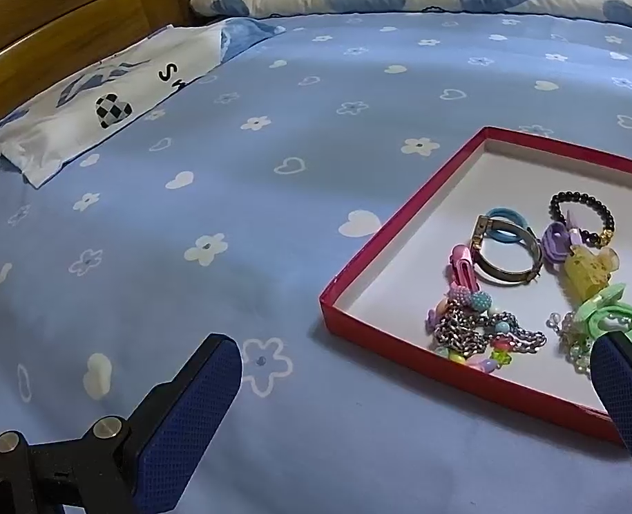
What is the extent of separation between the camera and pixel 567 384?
21.2 centimetres

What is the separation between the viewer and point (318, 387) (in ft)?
0.824

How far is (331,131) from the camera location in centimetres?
52.4

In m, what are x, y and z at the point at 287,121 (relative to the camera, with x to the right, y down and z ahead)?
(-0.044, -0.185, 0.572)

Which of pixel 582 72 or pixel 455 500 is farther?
pixel 582 72

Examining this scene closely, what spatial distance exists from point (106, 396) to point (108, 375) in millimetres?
18

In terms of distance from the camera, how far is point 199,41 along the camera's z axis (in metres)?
0.850

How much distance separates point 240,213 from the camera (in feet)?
1.376

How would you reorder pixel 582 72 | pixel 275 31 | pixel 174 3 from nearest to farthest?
pixel 582 72, pixel 275 31, pixel 174 3

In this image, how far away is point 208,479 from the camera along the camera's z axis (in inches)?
8.76

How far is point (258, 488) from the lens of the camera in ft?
0.704

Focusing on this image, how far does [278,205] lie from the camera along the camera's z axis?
0.417m

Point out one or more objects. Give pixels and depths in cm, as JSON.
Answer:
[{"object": "bed", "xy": [285, 467], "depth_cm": 22.0}]

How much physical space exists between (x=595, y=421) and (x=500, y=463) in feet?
0.179

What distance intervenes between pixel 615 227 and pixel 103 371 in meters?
0.437

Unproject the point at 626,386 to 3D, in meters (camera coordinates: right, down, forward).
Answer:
(0.067, 0.031, 0.073)

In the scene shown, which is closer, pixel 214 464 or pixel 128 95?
pixel 214 464

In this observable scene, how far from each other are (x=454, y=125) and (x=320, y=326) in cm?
32.5
